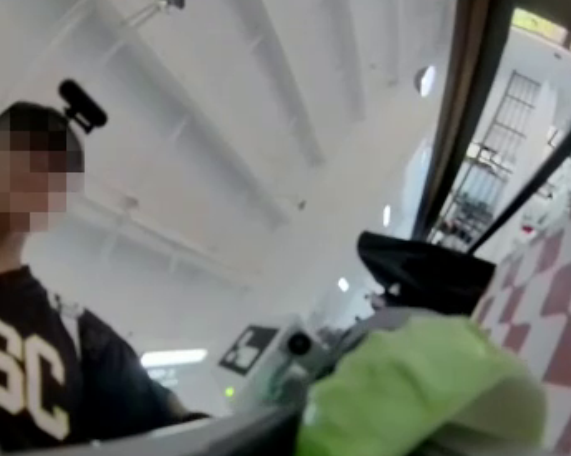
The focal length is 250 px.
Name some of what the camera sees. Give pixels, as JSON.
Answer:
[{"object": "cabbage", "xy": [390, 415]}]

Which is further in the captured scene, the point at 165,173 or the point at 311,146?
the point at 311,146

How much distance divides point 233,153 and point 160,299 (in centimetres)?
215.0

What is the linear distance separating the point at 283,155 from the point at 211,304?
9.046 ft

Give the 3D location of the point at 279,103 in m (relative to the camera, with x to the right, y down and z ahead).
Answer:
(-0.117, -1.885, 3.767)

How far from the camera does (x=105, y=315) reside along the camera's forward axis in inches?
101.05

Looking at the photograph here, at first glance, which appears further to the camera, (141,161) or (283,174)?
(283,174)

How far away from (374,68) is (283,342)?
5511 mm

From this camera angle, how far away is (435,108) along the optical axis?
428.8 cm

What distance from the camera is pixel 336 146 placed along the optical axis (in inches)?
197.74

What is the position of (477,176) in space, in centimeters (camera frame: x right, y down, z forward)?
(363.6, -117.9, 410.4)

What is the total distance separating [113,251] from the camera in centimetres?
252.2

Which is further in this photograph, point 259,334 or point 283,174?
point 283,174

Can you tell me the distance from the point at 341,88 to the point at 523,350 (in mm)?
4985

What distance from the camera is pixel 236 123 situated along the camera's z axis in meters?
3.313

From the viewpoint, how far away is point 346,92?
449.0 cm

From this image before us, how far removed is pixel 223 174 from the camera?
11.448 feet

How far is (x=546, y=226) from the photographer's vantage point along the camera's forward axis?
12.77 inches
